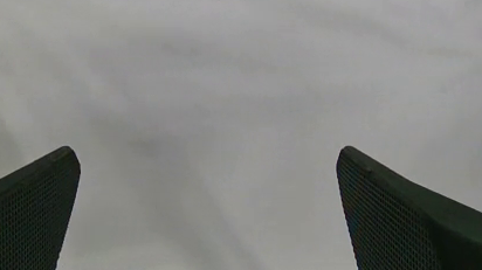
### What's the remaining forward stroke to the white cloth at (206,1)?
Around 10.8 cm

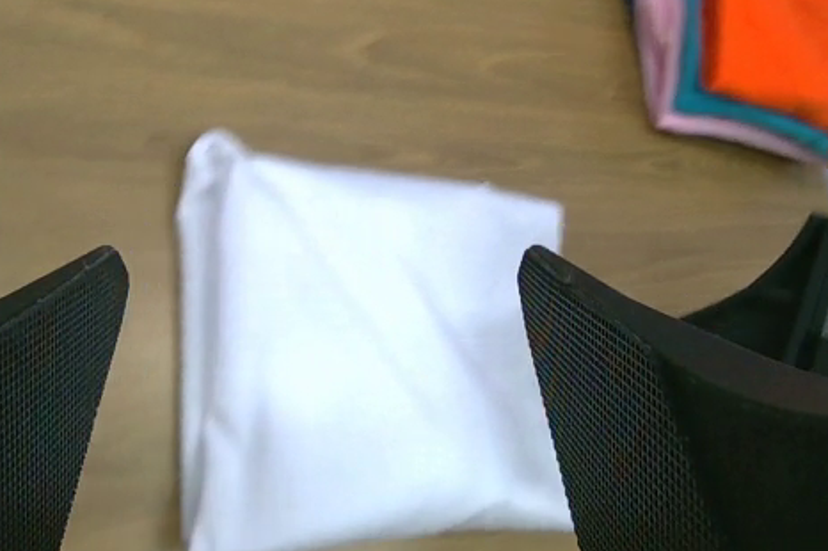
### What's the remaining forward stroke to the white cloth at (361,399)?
Around 5.2 cm

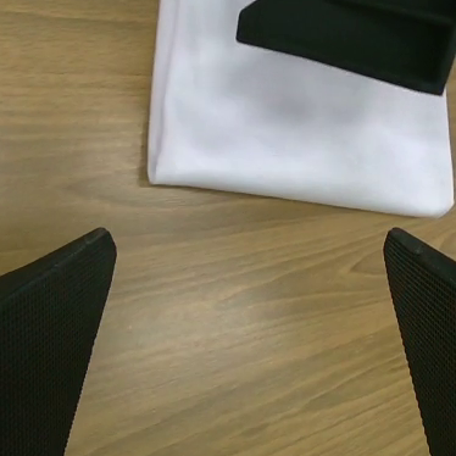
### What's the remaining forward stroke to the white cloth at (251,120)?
Around 10.0 cm

